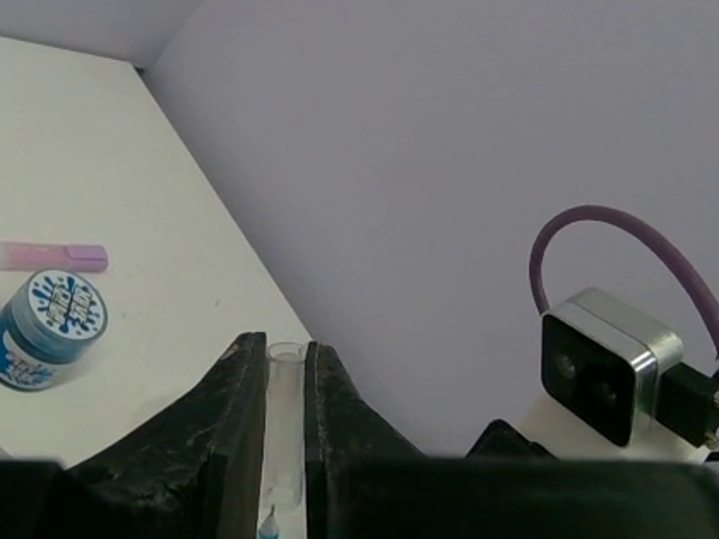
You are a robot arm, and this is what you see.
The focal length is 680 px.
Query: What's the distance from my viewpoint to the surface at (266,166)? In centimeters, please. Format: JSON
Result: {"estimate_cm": 85.3}
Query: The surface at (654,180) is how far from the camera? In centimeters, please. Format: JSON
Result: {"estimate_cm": 67.6}
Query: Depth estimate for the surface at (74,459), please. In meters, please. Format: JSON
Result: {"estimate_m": 0.468}
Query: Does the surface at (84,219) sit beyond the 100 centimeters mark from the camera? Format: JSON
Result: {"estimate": false}
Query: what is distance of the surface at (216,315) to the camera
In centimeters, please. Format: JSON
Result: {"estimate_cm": 69.2}
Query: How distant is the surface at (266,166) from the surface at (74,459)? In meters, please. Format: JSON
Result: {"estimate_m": 0.477}
